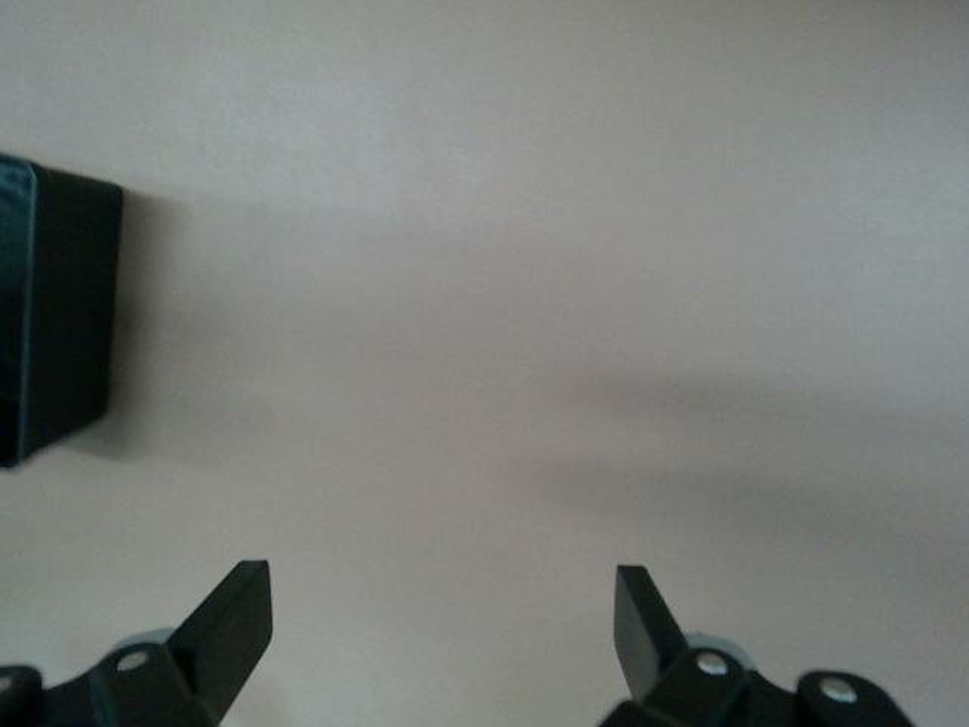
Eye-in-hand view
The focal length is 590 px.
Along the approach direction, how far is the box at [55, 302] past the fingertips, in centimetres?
29.7cm
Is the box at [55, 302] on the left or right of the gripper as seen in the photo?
Left
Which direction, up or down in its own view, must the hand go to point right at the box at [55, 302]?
Up
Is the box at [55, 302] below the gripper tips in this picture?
No
